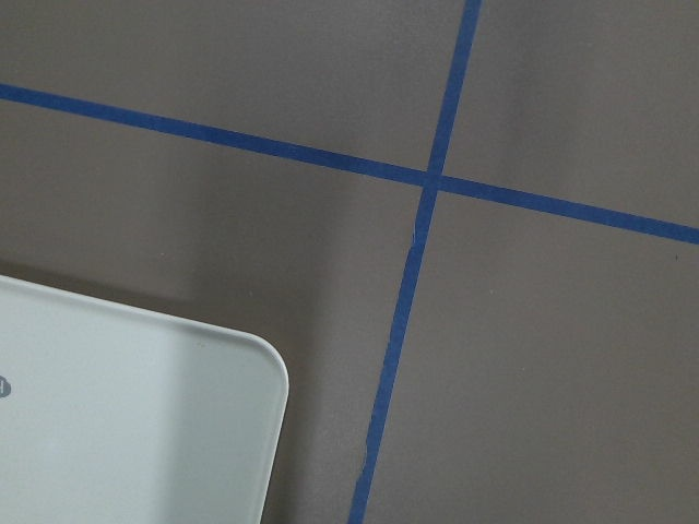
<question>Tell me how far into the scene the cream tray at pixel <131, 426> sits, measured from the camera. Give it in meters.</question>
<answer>0.345 metres.</answer>
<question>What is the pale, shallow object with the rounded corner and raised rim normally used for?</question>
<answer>It is normally used for holding or carrying things.</answer>
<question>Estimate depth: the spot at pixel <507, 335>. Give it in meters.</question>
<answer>0.334 metres.</answer>
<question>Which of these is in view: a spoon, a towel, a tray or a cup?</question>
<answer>Tray</answer>
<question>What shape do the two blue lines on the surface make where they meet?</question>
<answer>Cross</answer>
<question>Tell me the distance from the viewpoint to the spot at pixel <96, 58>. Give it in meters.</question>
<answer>0.334 metres.</answer>
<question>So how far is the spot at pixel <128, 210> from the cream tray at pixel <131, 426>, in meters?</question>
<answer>0.148 metres.</answer>
